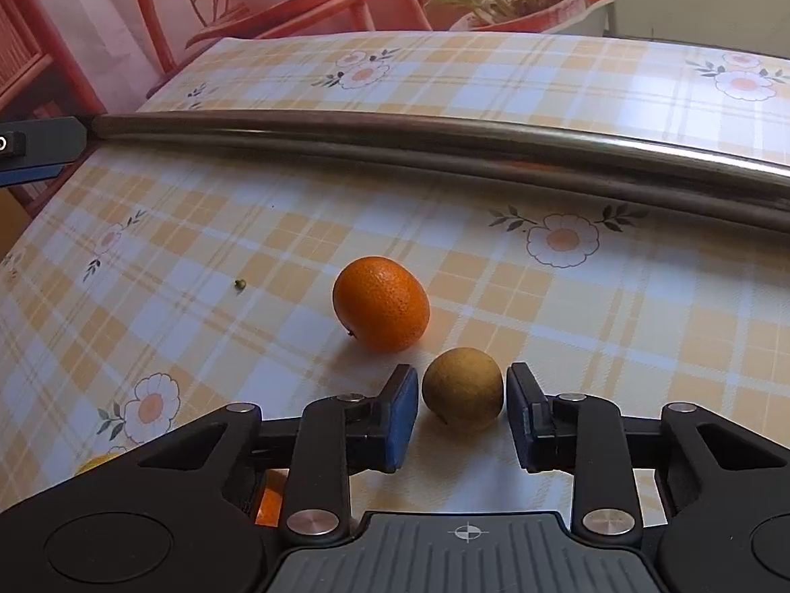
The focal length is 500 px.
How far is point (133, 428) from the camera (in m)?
0.196
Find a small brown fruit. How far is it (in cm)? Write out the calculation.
Pixel: (463, 389)
Opposite edges: (434, 359), (496, 417)
Size in pixels = sqrt((496 - 434)**2 + (417 - 359)**2) = 85 px
Physical size ~ 2.8 cm
Distance = focal length * physical size / size in pixels = 500 * 2.8 / 85 = 16.5 cm
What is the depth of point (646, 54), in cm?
29.9
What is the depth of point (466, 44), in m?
0.358
